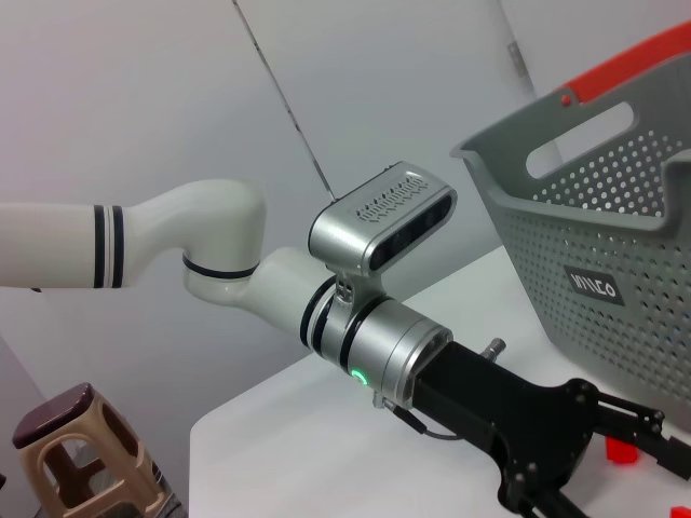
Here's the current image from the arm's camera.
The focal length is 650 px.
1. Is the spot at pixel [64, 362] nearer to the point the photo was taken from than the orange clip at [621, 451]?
No.
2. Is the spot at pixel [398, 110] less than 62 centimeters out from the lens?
No.
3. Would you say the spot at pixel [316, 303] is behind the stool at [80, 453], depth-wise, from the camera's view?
No.
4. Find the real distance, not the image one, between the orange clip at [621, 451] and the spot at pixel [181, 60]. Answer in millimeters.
My estimate is 632 millimeters.
